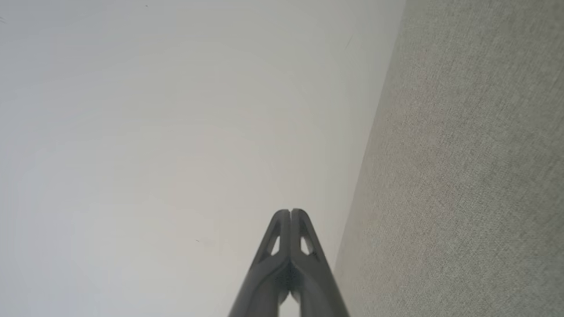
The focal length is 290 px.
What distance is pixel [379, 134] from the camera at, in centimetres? 35.0 cm
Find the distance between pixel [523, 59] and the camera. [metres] 0.147 m
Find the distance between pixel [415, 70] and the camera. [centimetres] 26.9 cm
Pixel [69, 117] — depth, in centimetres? 48.4 cm
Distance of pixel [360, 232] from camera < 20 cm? no
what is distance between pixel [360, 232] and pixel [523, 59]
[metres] 0.291 m
